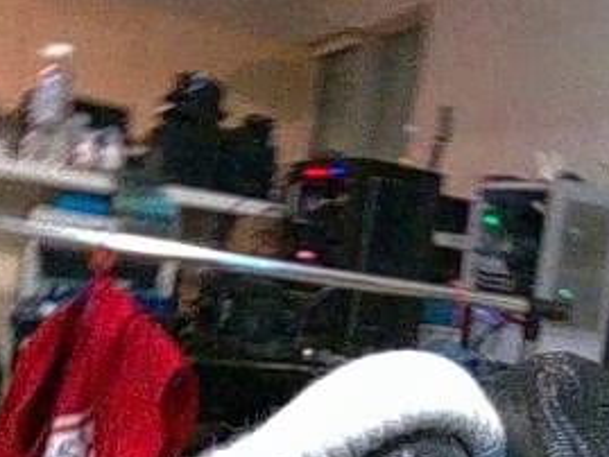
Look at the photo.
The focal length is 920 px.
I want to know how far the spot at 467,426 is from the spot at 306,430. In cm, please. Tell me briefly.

Best guess: 1.4 cm.

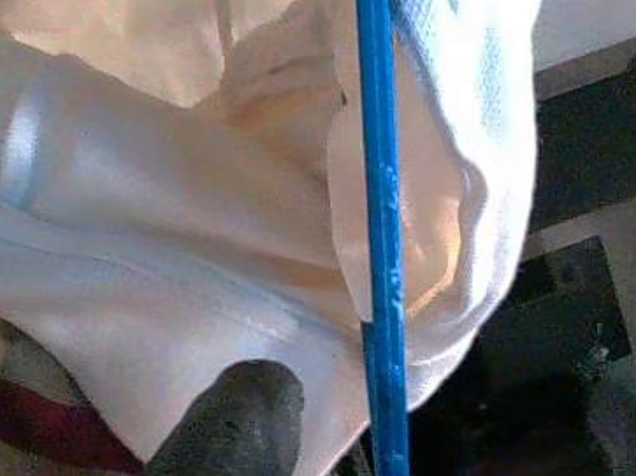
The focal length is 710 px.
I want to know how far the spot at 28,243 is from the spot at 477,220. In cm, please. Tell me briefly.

Best guess: 10.6 cm.

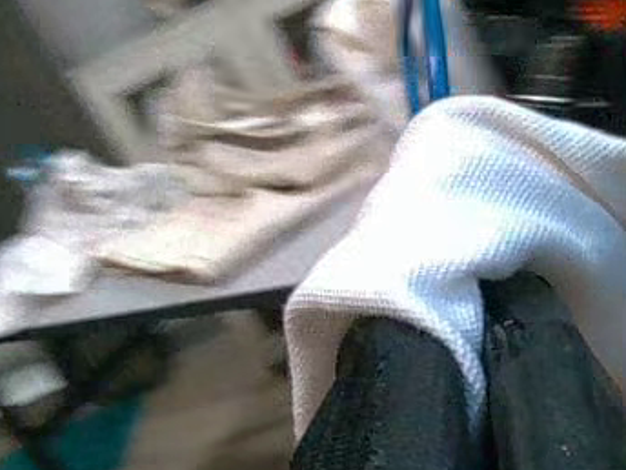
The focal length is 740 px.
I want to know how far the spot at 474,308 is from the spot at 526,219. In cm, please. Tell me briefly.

Best guess: 1.7 cm.

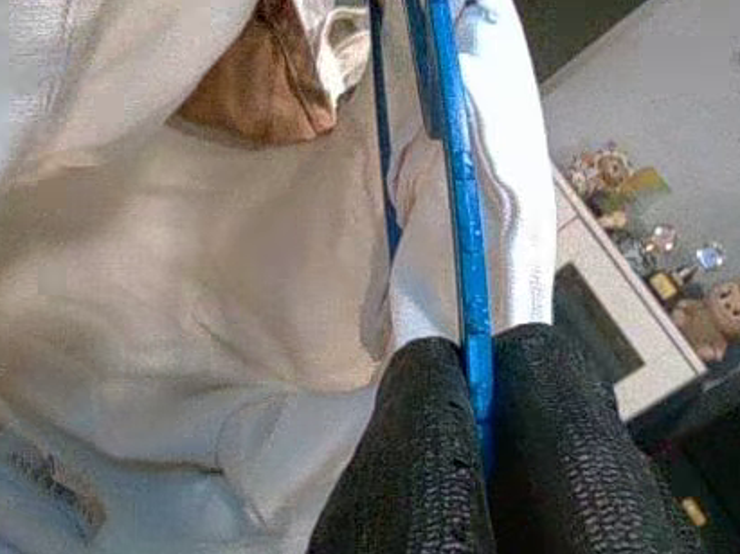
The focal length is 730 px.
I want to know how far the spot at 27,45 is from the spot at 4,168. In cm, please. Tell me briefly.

Best guess: 3.4 cm.

